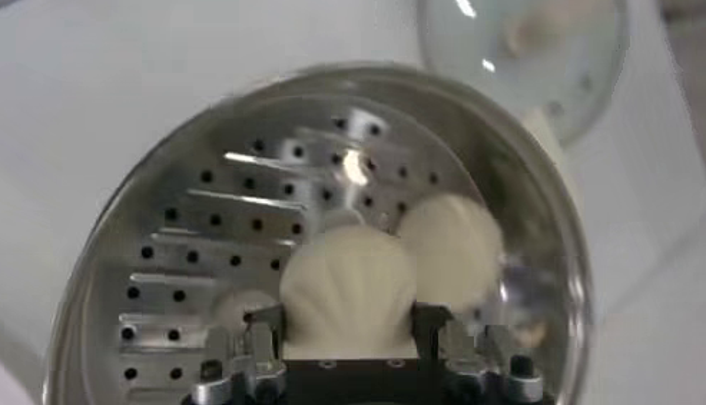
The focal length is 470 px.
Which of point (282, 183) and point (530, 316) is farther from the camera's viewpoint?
point (530, 316)

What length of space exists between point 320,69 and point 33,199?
27.7 cm

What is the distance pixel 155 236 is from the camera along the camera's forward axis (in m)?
0.25

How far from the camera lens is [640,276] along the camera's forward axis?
0.64 meters

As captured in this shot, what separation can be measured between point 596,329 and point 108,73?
0.62m

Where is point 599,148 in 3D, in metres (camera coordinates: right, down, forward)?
(0.301, -0.066, 0.593)

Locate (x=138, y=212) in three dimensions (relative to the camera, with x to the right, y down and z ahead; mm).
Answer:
(-113, 5, 242)

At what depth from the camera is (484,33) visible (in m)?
0.51

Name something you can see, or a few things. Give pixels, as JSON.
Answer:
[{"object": "baozi", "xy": [350, 292]}]

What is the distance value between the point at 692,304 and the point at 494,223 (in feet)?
1.36

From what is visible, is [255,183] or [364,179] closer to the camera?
[255,183]

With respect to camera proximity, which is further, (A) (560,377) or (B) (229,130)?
(A) (560,377)

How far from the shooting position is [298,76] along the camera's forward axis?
0.20 m

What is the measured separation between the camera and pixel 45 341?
0.36 metres

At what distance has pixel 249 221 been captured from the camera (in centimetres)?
27.5

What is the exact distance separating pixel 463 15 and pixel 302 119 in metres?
0.30

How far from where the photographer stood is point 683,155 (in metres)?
0.66

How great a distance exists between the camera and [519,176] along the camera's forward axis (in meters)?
0.30
